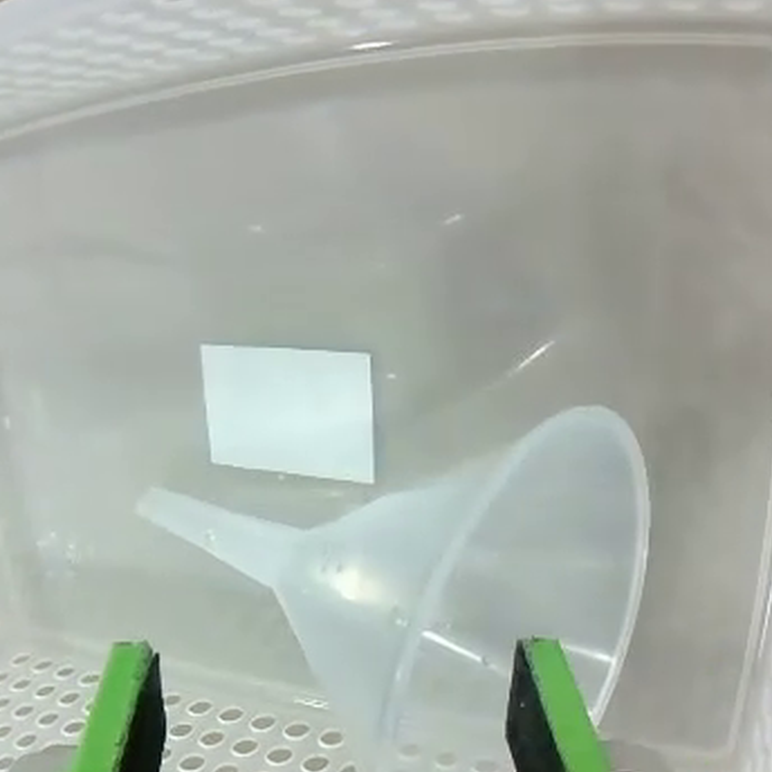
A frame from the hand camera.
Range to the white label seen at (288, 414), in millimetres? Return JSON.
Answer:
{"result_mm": 222}
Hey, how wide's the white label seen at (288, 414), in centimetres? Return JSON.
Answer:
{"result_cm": 3.6}
